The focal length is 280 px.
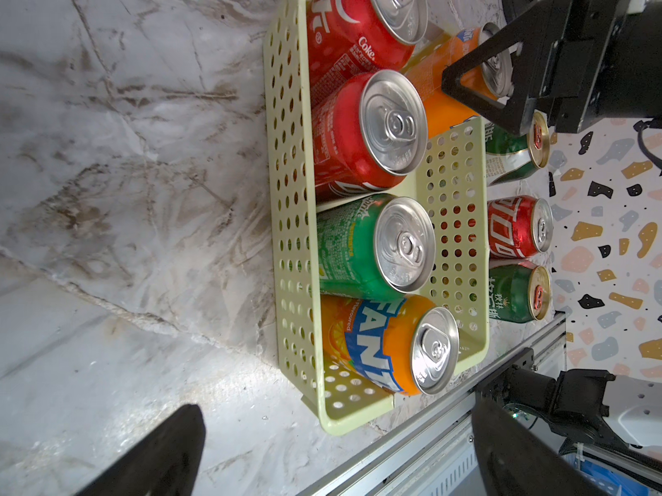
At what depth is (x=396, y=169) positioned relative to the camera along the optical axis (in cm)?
16.5

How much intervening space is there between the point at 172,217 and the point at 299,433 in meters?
0.207

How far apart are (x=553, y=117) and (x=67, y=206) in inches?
11.87

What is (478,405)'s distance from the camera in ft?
0.288

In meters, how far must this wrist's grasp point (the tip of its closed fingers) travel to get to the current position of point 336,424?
0.093

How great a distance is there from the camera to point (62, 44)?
0.566 ft

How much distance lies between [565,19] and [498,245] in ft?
0.651

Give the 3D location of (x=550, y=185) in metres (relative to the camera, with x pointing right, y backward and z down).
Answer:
(0.526, -0.662, -0.139)

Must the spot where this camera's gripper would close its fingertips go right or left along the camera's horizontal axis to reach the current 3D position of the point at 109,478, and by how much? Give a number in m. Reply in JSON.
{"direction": "left", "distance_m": 0.054}

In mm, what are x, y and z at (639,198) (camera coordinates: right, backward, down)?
(628, -557, -95)

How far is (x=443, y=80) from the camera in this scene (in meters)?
0.214

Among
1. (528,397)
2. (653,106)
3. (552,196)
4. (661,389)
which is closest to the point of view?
(653,106)

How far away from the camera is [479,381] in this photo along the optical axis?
0.428 meters

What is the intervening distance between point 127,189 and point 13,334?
0.316ft

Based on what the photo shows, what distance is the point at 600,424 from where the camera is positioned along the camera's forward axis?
1.114 ft

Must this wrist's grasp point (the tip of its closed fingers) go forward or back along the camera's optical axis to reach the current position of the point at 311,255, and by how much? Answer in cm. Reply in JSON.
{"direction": "forward", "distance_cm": 7.5}

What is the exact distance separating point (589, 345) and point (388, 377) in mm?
751

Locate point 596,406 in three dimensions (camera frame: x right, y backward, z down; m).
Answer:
(0.348, -0.351, 0.195)

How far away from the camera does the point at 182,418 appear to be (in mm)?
85

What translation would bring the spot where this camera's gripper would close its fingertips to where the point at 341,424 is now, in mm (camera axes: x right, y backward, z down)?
(5, -80, 51)

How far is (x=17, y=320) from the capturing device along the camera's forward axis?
0.158 metres

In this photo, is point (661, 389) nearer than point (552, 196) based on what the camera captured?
Yes

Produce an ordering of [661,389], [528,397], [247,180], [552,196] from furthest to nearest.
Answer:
[552,196] → [528,397] → [661,389] → [247,180]

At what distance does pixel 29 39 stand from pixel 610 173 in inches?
34.44

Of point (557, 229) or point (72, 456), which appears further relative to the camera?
point (557, 229)

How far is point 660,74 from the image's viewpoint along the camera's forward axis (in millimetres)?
144
